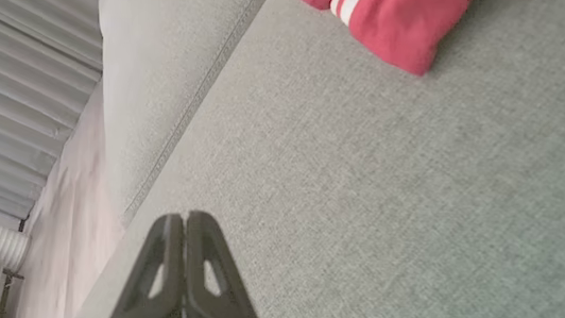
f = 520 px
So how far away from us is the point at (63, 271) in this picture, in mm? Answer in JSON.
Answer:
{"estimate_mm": 2219}
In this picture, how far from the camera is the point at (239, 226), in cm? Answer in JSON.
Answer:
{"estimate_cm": 27.8}
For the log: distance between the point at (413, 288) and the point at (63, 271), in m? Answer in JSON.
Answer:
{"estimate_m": 2.330}
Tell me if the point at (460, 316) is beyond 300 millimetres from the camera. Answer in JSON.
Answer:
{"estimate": false}
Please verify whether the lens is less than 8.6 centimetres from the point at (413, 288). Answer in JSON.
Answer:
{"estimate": false}
